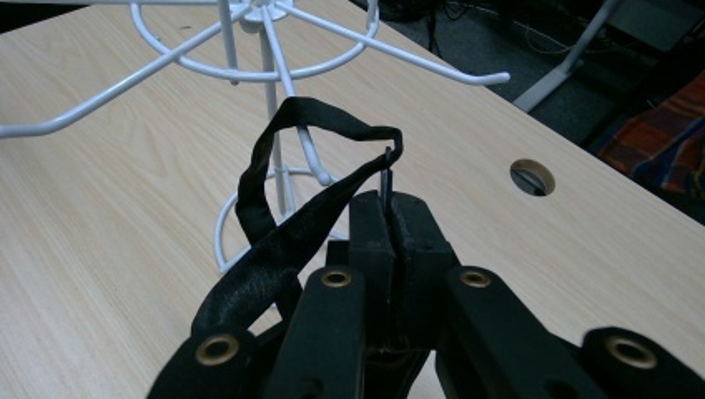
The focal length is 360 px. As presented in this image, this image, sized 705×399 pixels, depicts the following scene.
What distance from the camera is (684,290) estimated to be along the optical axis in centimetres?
33.6

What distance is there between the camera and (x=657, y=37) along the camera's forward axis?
1329mm

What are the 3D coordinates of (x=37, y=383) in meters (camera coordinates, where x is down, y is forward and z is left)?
(0.125, 0.245, 0.214)

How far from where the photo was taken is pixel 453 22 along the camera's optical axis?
1.68 meters

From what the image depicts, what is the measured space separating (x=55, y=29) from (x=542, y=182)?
1.973 feet

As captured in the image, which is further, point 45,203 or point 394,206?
point 45,203

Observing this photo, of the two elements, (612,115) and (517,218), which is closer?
(517,218)

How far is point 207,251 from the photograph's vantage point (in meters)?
0.31

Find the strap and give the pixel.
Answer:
[291, 206]

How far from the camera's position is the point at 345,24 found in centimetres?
49.6

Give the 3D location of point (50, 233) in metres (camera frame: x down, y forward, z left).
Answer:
(0.029, 0.301, 0.252)

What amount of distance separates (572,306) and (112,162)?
0.44 m

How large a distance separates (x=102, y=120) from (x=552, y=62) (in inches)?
68.96

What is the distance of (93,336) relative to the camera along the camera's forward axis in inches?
10.36

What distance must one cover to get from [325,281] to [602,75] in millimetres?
1918

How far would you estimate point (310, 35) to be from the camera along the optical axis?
0.48m

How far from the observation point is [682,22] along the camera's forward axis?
1.26 metres

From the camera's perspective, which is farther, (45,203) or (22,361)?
(45,203)
